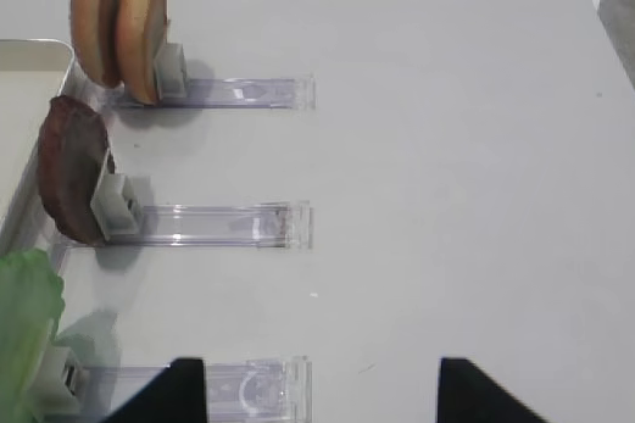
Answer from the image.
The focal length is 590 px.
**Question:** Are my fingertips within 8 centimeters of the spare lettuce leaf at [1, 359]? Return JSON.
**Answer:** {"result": false}

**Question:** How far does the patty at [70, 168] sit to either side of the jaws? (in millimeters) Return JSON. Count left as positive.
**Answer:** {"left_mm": 134}

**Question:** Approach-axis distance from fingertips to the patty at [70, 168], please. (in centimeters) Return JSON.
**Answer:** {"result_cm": 21.6}

